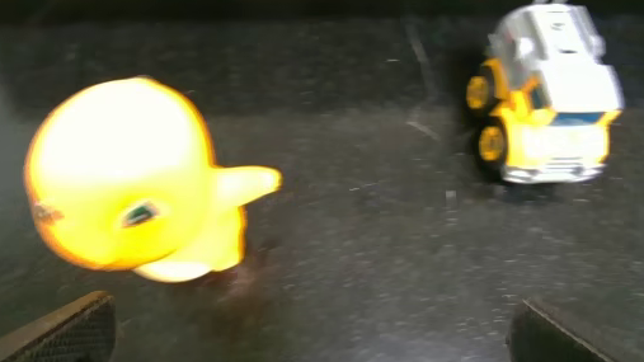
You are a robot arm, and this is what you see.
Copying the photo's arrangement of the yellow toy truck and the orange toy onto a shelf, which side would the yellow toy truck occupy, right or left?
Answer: Right.
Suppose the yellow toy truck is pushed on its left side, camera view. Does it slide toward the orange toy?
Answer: No.
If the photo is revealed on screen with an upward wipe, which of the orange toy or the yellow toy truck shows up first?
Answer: The orange toy.
